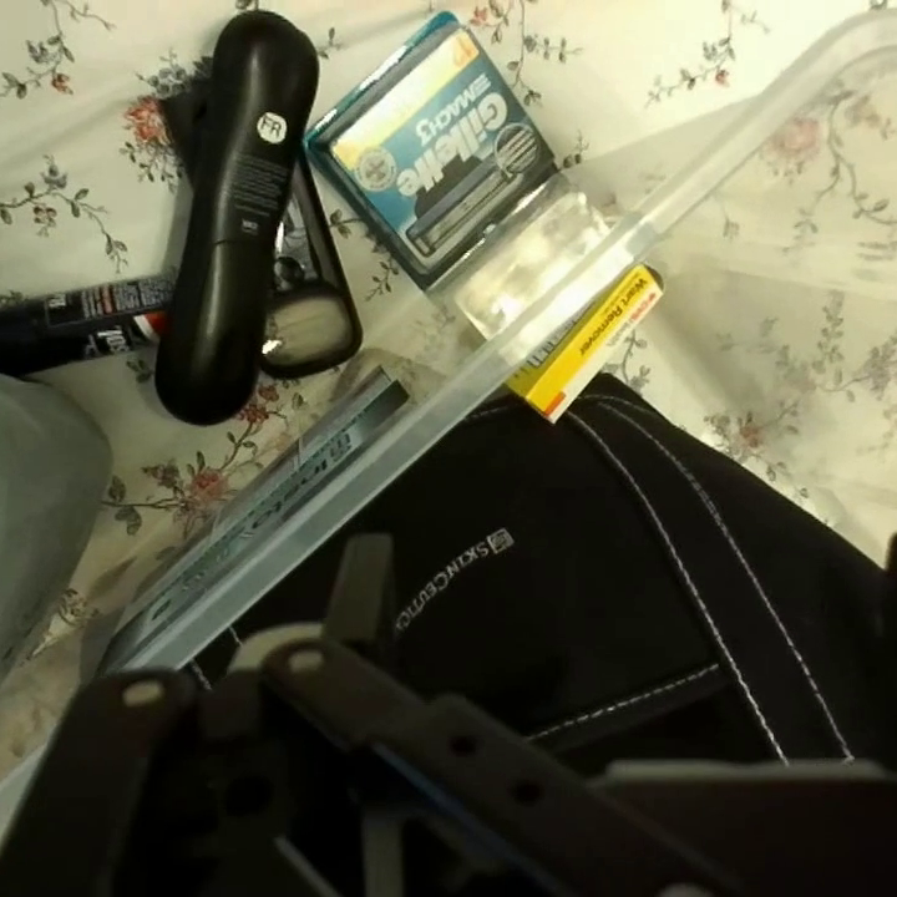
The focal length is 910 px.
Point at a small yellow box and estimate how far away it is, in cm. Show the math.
Location: (587, 344)
Edge pixels: (527, 406), (649, 268)
Size in the image = √((649 - 527)² + (406 - 268)²) = 184 px
True size ≈ 9.3 cm
Distance = focal length · true size / size in the image = 910 · 9.3 / 184 = 46.0 cm
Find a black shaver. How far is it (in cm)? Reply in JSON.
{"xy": [236, 224], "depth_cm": 43.1}
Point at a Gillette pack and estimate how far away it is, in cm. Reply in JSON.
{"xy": [440, 148], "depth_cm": 45.5}
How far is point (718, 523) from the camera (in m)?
0.406
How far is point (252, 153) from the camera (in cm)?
42.5
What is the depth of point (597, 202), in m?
0.524
